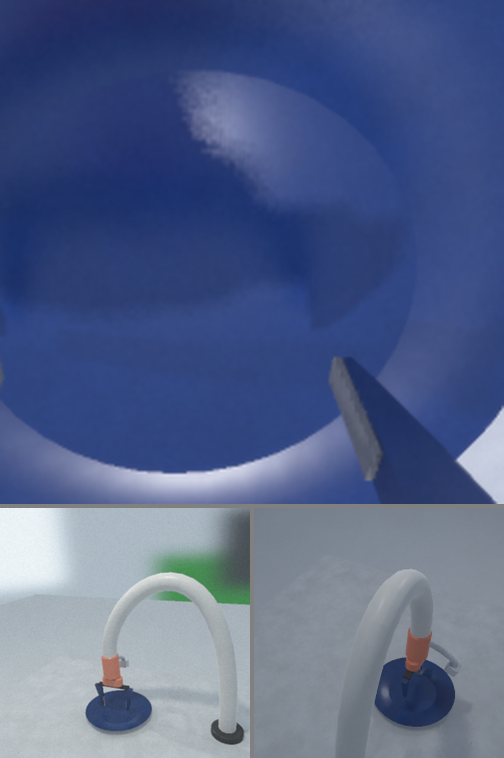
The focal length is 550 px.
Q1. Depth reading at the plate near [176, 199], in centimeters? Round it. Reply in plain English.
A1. Somewhere near 13 cm.

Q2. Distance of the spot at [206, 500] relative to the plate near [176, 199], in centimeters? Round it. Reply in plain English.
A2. Roughly 11 cm in a straight line.

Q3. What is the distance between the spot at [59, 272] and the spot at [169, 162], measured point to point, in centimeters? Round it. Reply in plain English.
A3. They're about 4 cm apart.

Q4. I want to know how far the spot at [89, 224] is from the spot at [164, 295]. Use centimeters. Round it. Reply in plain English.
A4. It's about 3 cm.

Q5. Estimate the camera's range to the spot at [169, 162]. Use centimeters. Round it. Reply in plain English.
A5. 12 cm from the camera.

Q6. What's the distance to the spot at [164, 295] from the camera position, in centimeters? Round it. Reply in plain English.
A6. Close to 14 cm.

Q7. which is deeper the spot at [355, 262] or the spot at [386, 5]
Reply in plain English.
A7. I think the spot at [355, 262].

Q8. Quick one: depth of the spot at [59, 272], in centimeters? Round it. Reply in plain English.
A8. Its depth is about 13 cm.

